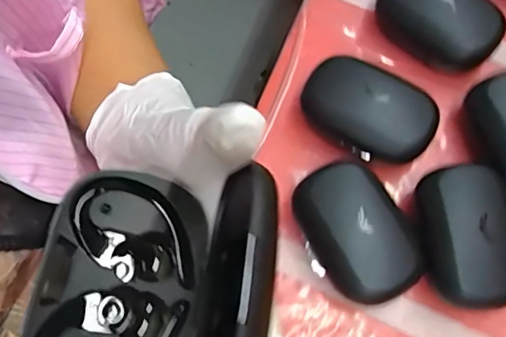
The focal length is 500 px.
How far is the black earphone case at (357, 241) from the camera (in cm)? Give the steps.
Endpoints: (317, 169), (398, 296)
Physical size ~ 9.0 cm
Apparent size = sqrt((398 - 317)**2 + (296 - 169)**2) = 151 px
Distance = focal length * physical size / apparent size = 500 * 9.0 / 151 = 29.8 cm
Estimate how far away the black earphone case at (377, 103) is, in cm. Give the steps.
Endpoints: (307, 79), (431, 141)
Physical size ~ 9.0 cm
Apparent size = sqrt((431 - 307)**2 + (141 - 79)**2) = 139 px
Distance = focal length * physical size / apparent size = 500 * 9.0 / 139 = 32.4 cm
